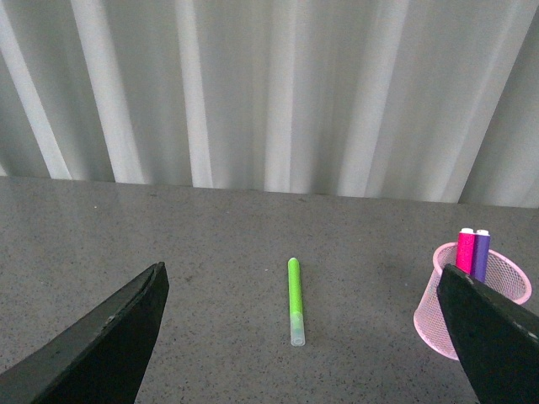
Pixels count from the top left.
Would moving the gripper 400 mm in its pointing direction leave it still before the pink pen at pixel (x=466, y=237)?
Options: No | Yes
No
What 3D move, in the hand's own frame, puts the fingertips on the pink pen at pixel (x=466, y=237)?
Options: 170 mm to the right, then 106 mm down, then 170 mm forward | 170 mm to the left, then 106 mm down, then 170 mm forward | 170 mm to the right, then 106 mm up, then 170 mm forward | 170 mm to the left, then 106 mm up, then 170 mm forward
170 mm to the right, then 106 mm down, then 170 mm forward
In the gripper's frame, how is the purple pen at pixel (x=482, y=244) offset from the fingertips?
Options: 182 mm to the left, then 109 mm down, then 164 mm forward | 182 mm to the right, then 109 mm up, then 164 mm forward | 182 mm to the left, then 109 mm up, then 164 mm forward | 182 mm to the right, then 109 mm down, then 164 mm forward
182 mm to the right, then 109 mm down, then 164 mm forward
